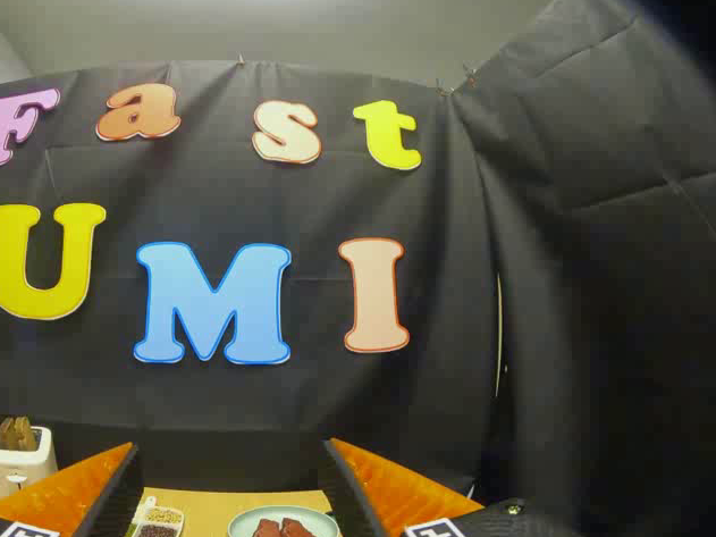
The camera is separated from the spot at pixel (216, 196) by 0.834 meters.
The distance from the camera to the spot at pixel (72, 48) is 1.426 meters.
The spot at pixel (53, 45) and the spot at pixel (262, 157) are 2.132 meters apart.
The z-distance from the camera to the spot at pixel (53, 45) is 1.329 meters.
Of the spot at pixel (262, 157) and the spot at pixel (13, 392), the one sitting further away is the spot at pixel (262, 157).
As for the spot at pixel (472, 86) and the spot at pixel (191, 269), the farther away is the spot at pixel (472, 86).
